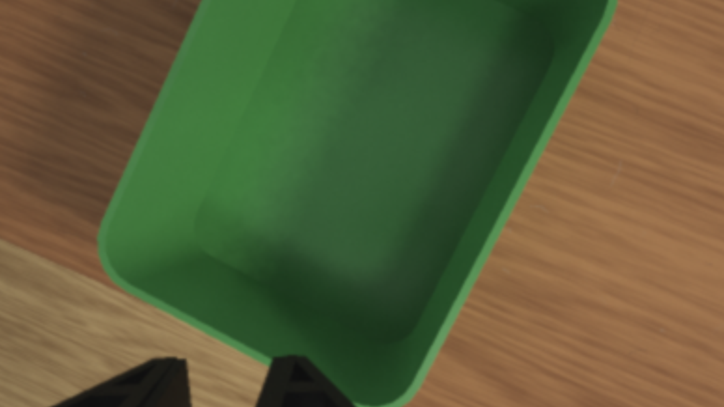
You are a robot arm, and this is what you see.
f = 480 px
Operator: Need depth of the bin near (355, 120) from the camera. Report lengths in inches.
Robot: 11.4 in.
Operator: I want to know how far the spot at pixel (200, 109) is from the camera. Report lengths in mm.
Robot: 248 mm.
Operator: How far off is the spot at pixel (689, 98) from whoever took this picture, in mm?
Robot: 266 mm.
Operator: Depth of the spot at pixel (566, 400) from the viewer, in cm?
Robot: 28.3 cm.
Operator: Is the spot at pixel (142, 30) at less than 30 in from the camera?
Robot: Yes.
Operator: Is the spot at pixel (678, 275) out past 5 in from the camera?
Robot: Yes.
